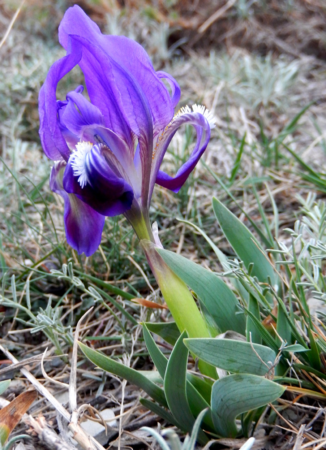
How far does the broad green leaf located at [179, 387] lie from the point of view of this shot?
a. 17 centimeters
b. 8 centimeters
c. 38 centimeters
d. 4 centimeters
Answer: a.
How far does the upright petal located at [118, 73] lie from the point of view of this shot?
a. 18 centimeters
b. 31 centimeters
c. 97 centimeters
d. 55 centimeters
Answer: a.
How far does the iris flower located at [111, 131] lie from the point of view of this shot?
a. 12 centimeters
b. 18 centimeters
Answer: b.
How far does the yellow-green stem sheath located at [171, 287] lie from the point of view of this shot?
a. 19 centimeters
b. 32 centimeters
c. 56 centimeters
d. 97 centimeters
Answer: a.
